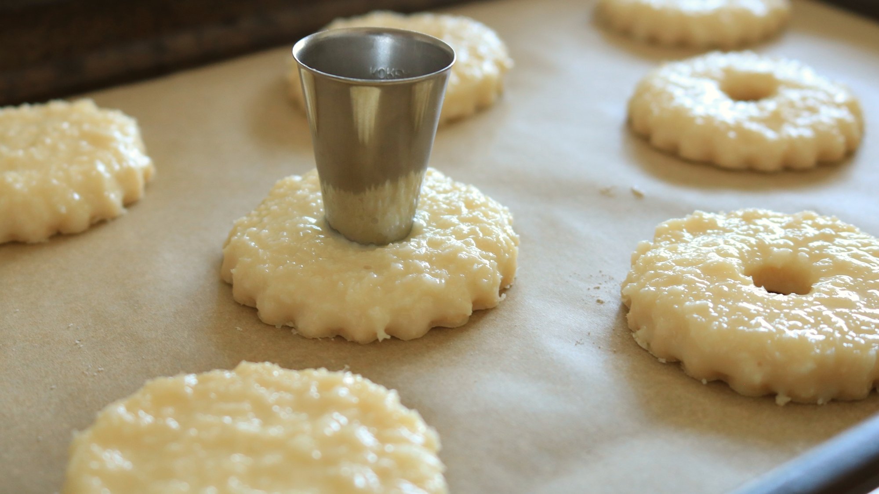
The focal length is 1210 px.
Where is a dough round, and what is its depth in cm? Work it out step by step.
Location: (256, 436)
Endpoints: (74, 438), (436, 436)
Size in the image = √((436 - 74)² + (438 - 436)²) = 362 px
Physical size ≈ 7.2 cm
Depth = focal length × physical size / size in the image = 1210 × 7.2 / 362 = 24.1 cm
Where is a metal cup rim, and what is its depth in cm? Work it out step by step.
Location: (373, 30)
Endpoints: (292, 50), (456, 55)
Size in the image = √((456 - 292)² + (55 - 50)²) = 164 px
Physical size ≈ 3.8 cm
Depth = focal length × physical size / size in the image = 1210 × 3.8 / 164 = 28.0 cm
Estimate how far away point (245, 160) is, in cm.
35.3
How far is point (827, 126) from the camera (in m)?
0.35
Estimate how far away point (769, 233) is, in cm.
29.8
